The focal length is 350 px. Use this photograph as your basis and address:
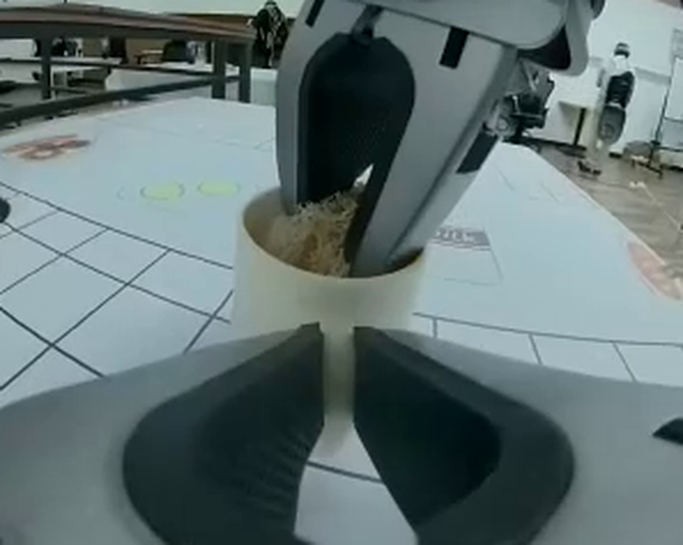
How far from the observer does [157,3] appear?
3460 mm

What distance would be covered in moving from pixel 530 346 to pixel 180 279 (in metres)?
0.24

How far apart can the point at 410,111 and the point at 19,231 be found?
32.7 cm

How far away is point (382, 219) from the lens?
11.7 cm

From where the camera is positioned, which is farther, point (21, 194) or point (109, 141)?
point (109, 141)

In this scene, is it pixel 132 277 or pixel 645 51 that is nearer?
pixel 132 277

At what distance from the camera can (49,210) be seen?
27.0 centimetres

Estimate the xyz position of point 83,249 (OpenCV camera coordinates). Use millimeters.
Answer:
(-201, -6, 240)

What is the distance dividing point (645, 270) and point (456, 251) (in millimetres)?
217

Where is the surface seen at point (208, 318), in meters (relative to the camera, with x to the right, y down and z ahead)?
(-0.081, 0.031, 0.214)

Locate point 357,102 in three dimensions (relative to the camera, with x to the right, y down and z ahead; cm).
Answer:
(0.7, -7.1, 13.5)

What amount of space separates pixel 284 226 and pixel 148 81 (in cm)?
196.2

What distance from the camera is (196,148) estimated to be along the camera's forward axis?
48.0 centimetres

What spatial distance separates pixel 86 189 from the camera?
1.033 ft

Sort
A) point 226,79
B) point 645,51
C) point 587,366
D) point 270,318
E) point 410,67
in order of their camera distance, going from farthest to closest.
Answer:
point 645,51, point 226,79, point 587,366, point 270,318, point 410,67

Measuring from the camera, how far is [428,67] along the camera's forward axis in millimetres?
90

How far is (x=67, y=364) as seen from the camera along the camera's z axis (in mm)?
163

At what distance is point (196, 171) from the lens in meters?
0.40

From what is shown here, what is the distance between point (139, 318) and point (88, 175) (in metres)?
0.26

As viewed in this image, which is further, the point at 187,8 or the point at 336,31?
the point at 187,8

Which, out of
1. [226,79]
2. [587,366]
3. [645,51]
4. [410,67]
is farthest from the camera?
[645,51]

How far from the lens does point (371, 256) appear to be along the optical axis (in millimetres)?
125
